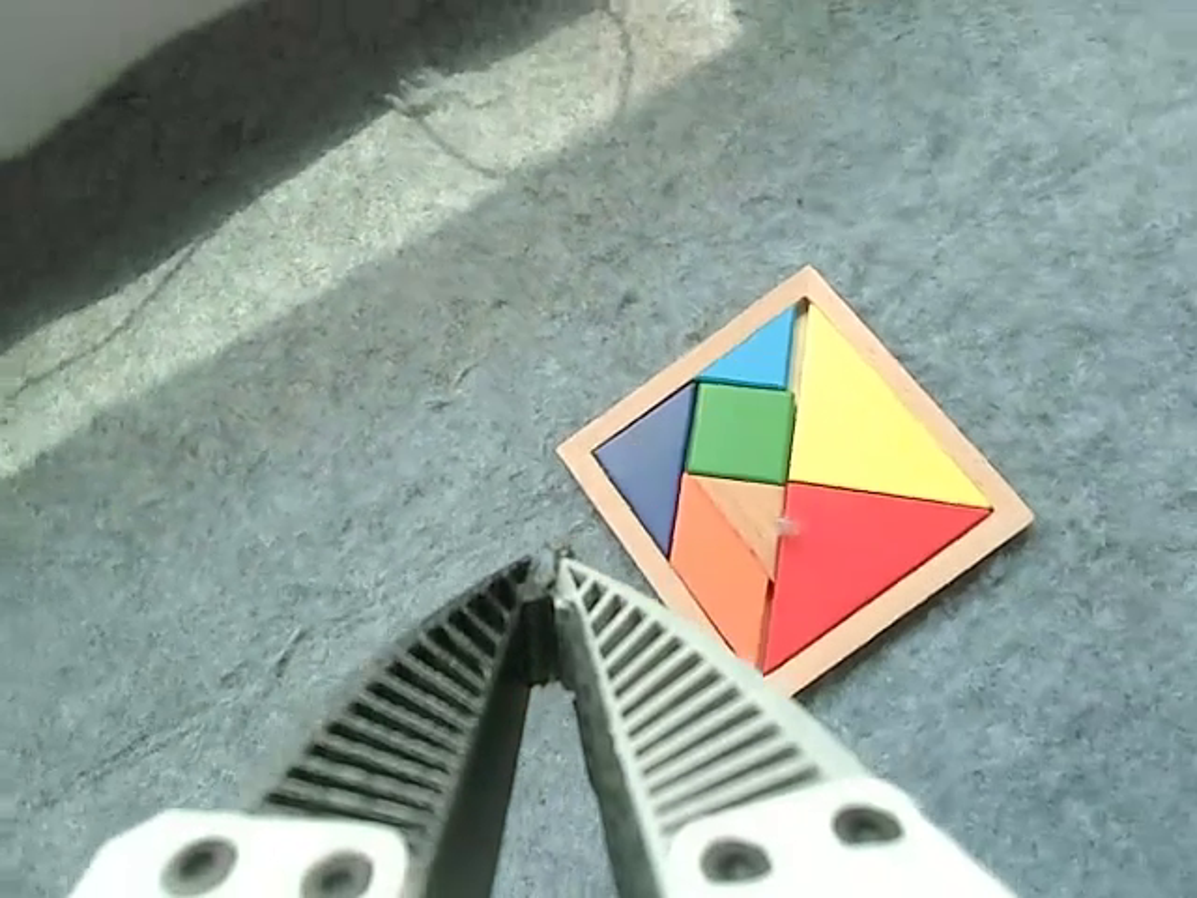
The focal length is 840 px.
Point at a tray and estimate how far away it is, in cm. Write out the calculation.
Pixel: (584, 451)
Endpoints: (694, 348), (895, 623)
Apparent size = √((895 − 694)² + (623 − 348)²) = 341 px
Physical size ≈ 12.2 cm
Depth = focal length × physical size / apparent size = 840 × 12.2 / 341 = 30.1 cm
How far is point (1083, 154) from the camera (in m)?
0.325
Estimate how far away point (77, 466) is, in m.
0.369
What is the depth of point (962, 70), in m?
0.343
